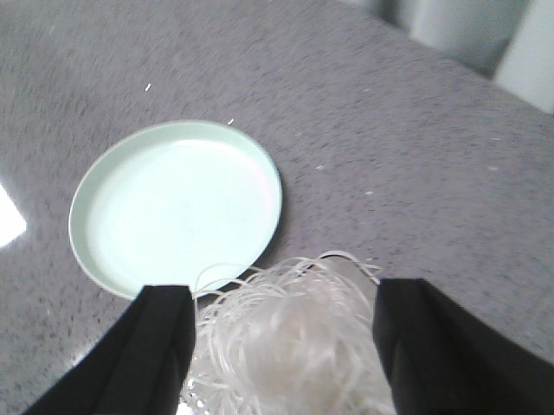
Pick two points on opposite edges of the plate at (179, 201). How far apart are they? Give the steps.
True size ≈ 18.3 cm
Edge pixels: (69, 220), (281, 194)
Apparent size = √((281 − 69)² + (220 − 194)²) = 214 px
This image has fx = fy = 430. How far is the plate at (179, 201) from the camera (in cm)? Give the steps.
Distance from the camera = focal length × true size ÷ apparent size = 430 × 18.3 ÷ 214 = 36.8 cm
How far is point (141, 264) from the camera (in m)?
0.362
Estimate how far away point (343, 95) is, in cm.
45.6
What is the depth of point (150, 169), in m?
0.412
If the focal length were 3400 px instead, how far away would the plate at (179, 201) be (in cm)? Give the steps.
Distance from the camera = focal length × true size ÷ apparent size = 3400 × 18.3 ÷ 214 = 290.7 cm
